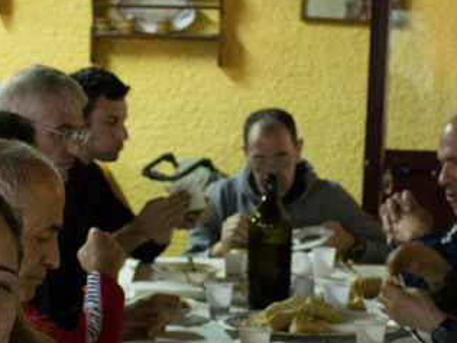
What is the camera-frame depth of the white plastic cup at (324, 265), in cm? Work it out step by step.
Opposite edges: (317, 246), (317, 280)
True span across the view ≈ 12.9 cm
Span in the image = 280 - 246 = 34 px
Focal length ≈ 990 px
Depth = focal length · true span / span in the image = 990 · 12.9 / 34 = 375.6 cm
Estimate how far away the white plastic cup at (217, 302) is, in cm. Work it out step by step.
Opposite edges: (214, 281), (214, 318)
True span across the view ≈ 12.5 cm
Span in the image = 318 - 281 = 37 px
Depth = focal length · true span / span in the image = 990 · 12.5 / 37 = 334.5 cm
